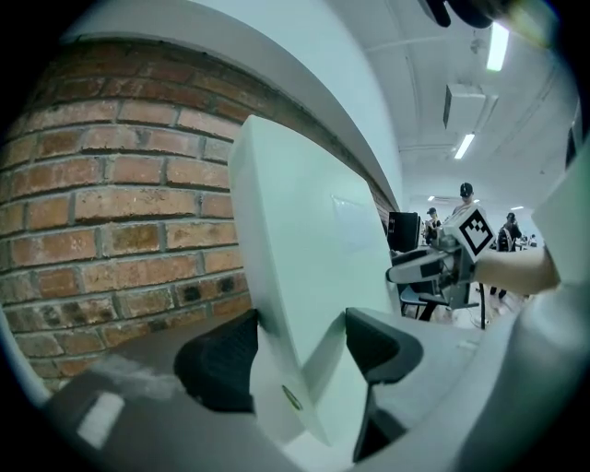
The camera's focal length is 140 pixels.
As for point (208, 212) and point (284, 167), the farther away is point (208, 212).
As for point (289, 282) and point (201, 131), the farther away is point (201, 131).
As for point (396, 205) and point (394, 241), the farther away is point (396, 205).
Point (292, 347) sits 2.4 in from the camera.
